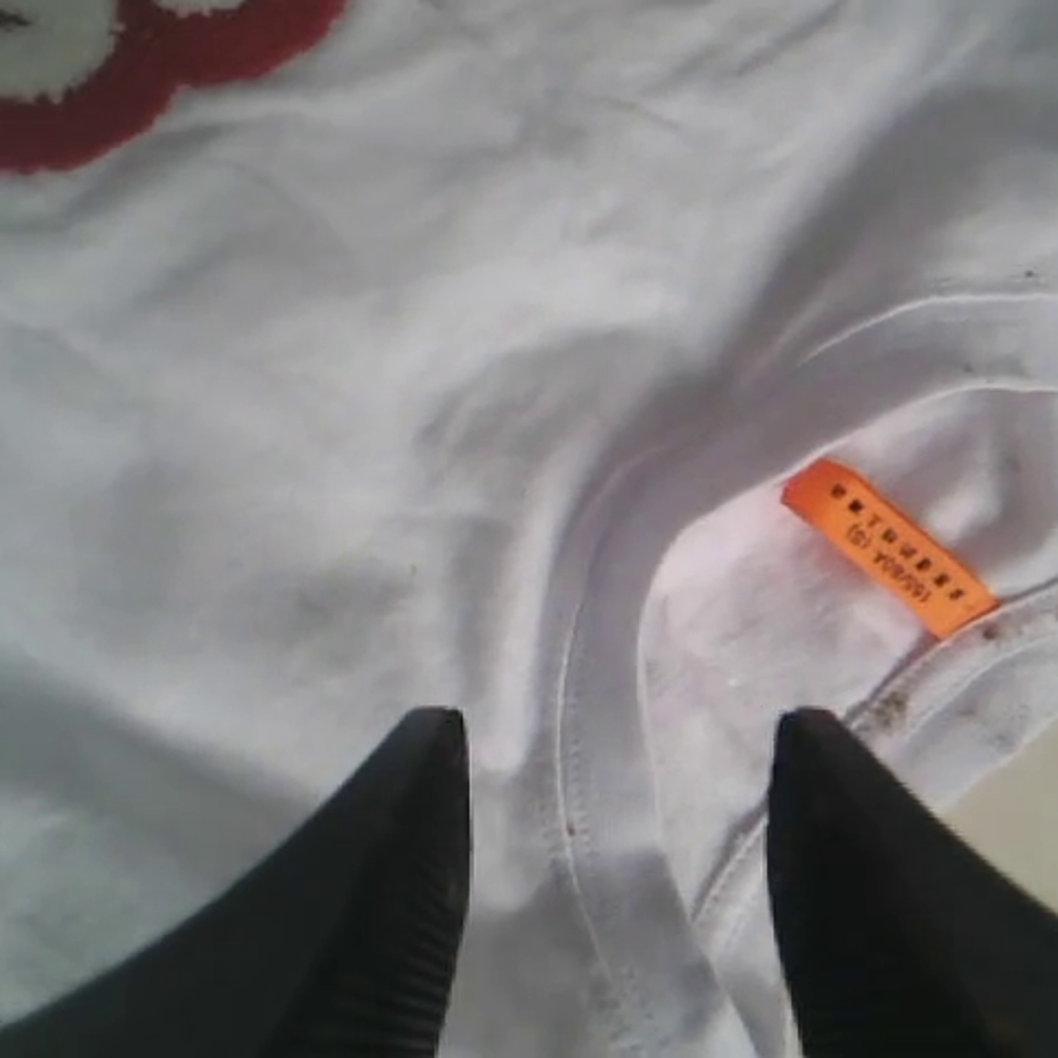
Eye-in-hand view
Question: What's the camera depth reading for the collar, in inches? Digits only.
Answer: 7.7

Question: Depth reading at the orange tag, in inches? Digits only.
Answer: 8.2

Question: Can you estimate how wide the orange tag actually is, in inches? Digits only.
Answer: 0.6

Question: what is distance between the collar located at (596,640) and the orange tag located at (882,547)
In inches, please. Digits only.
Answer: 2.3

